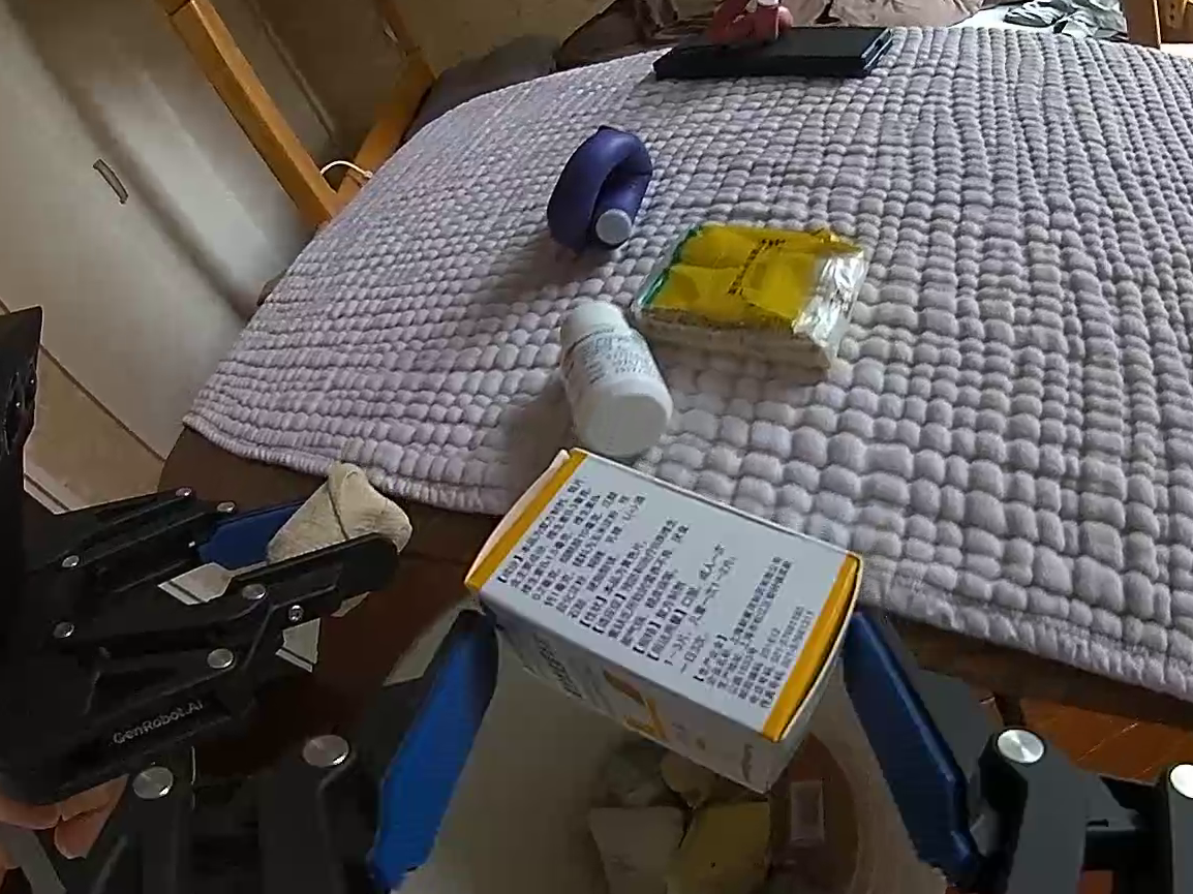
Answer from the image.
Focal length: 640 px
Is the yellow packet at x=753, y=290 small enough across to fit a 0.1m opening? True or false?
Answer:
True.
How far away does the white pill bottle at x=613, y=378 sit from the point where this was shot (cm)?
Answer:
About 19.6cm from the camera.
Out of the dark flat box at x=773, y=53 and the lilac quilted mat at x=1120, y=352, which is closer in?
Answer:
Closer: the lilac quilted mat
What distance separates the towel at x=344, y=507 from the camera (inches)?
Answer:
Looks like 7.0in.
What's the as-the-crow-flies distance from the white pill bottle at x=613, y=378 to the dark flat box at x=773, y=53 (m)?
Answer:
The distance is about 0.295m.
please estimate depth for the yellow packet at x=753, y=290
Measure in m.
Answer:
That's 0.212m.
